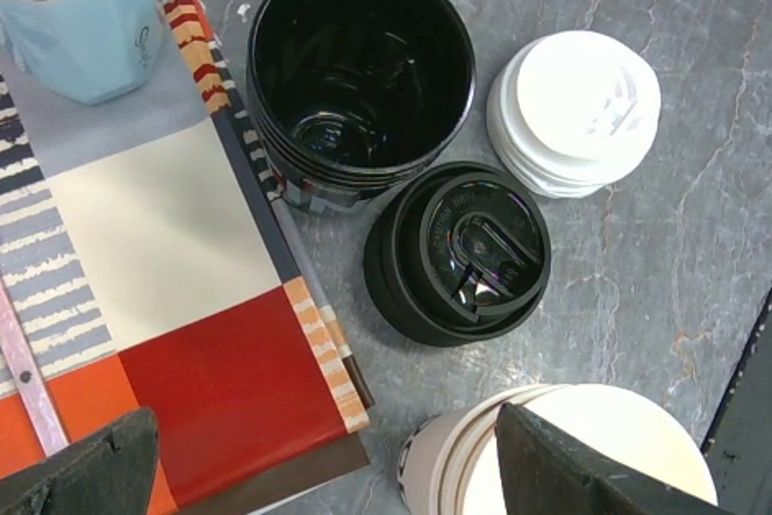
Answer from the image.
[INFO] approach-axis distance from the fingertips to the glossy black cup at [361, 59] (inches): 8.3
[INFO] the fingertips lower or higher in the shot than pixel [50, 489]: higher
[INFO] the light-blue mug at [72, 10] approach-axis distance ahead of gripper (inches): 6.7
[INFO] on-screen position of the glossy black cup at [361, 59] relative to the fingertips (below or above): above
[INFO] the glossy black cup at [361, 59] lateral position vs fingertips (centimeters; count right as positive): 1.5
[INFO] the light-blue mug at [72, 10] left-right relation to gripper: left
